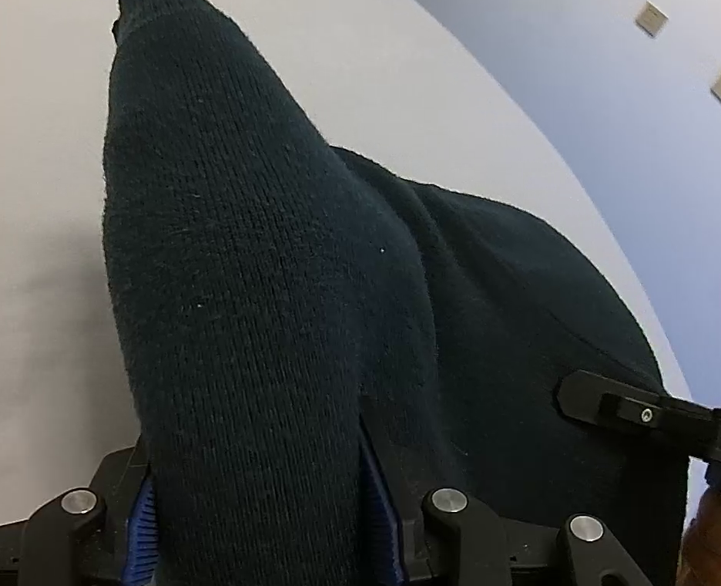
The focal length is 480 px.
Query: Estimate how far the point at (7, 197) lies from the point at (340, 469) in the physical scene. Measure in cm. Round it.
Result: ~25 cm
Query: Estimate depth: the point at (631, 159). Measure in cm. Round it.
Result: ~138 cm
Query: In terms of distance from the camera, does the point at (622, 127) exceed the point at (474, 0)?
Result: no
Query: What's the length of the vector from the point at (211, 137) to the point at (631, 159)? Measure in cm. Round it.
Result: ~165 cm
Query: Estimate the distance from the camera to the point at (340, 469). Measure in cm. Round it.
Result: ~9 cm
